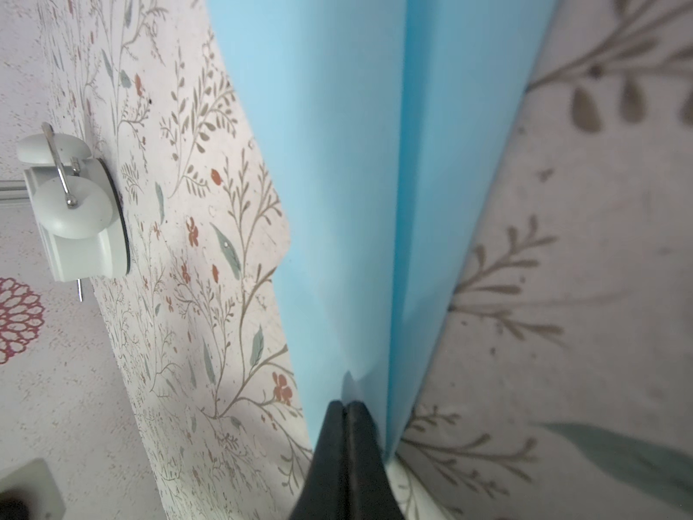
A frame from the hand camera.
Operator: Where along the depth axis is the surface at (451,342), counting from the camera?
Robot: 69 millimeters
Operator: Let me know how far beyond the surface at (551,112) the surface at (164,460) sits along the viewing direction.
Robot: 365 millimeters
Operator: how far apart the surface at (73,222) and the surface at (213,466)
Robot: 217 millimeters
Operator: Measured from the camera, is the surface at (185,417) farther than the surface at (73,222)? Return a boolean.
Robot: true
Operator: What's the depth of the surface at (165,212) in this frame?
Robot: 190 millimeters
Operator: distance from camera to the surface at (213,466)?
Robot: 241 millimeters
Operator: what's the real distance the surface at (451,342) to the surface at (165,212)
Robot: 194 millimeters
Operator: how far the surface at (551,112) from the surface at (164,460)
Robot: 544 millimeters
